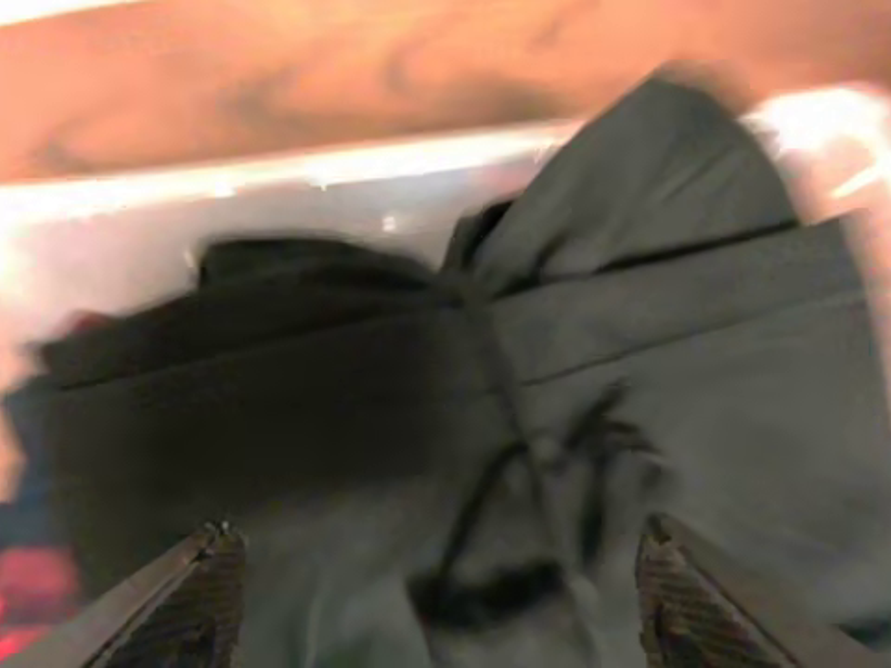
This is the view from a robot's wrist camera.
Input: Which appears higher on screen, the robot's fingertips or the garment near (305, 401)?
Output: The garment near (305, 401).
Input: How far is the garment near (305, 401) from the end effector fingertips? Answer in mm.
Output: 81 mm.
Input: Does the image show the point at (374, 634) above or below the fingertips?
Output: Below.
